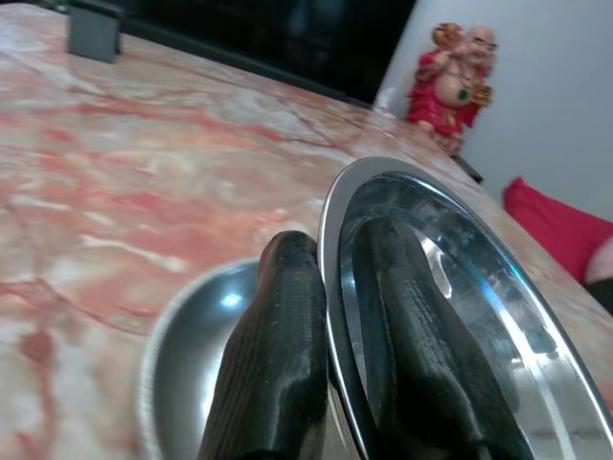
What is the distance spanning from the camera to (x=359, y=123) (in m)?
0.791

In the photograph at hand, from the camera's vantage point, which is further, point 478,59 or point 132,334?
point 478,59

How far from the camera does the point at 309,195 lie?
1.443 ft

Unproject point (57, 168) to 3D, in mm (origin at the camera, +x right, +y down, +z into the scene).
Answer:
(-212, -52, 327)

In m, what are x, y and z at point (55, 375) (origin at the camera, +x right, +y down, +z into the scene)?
(-0.125, 0.072, 0.191)

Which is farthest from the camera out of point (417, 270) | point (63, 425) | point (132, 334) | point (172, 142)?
point (172, 142)

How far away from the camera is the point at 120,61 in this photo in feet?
2.020

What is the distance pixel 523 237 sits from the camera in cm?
58.1

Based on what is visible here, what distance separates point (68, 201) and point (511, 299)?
0.308 m

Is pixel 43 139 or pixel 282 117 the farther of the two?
pixel 282 117

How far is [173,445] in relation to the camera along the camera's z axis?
0.524ft

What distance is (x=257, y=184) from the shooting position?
42.1 centimetres

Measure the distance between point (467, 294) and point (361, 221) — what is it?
8.2 cm

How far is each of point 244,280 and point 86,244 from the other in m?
0.118

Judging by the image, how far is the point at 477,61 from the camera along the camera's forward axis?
4.534 feet

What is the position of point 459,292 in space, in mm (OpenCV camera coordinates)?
(72, 30, 185)

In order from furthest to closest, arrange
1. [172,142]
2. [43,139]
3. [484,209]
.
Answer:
1. [484,209]
2. [172,142]
3. [43,139]

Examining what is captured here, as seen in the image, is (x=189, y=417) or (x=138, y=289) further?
(x=138, y=289)

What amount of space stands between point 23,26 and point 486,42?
135.0 centimetres

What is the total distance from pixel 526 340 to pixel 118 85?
55.7 centimetres

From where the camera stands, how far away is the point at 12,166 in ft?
1.021

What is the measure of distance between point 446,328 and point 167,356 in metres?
0.162

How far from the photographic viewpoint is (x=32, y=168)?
316mm
